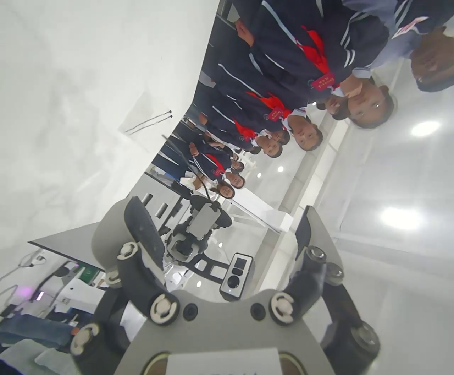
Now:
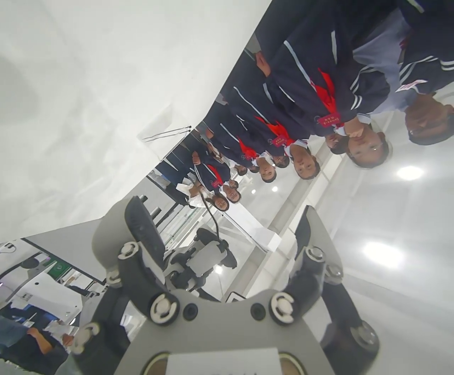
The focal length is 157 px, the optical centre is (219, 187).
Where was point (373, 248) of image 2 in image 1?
[390, 213]
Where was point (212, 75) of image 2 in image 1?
[186, 55]
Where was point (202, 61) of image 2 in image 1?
[169, 41]
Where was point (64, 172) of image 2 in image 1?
[57, 171]
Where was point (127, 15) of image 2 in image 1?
[65, 0]
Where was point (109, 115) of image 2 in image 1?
[84, 109]
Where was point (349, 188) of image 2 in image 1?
[359, 156]
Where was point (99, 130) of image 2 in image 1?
[78, 125]
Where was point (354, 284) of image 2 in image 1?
[373, 252]
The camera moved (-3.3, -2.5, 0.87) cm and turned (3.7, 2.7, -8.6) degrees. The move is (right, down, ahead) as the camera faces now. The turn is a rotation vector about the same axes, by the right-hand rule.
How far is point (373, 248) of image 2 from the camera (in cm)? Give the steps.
In image 1: (390, 213)
Lens distortion: small
With the camera's turn undone = (390, 213) rotated by (-3.7, -2.7, 8.6) degrees = (371, 246)
Parallax in x = 371 - 373 = -2 px, too small to triangulate
Estimated depth: about 266.3 cm
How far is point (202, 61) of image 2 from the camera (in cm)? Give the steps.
In image 1: (169, 41)
Lens distortion: small
With the camera's turn undone = (169, 41) rotated by (-3.7, -2.7, 8.6) degrees = (185, 51)
Parallax in x = 185 - 202 = -17 px
Pixels from centre = 185 - 219 = -34 px
Depth = (focal length * move right - pixels from centre * move ahead) / parallax = (157 * (-3.3) - (-34) * 0.87) / (-17) = (-518.1 - (-29.58)) / (-17) = -488.52 / (-17) = 28.7 cm
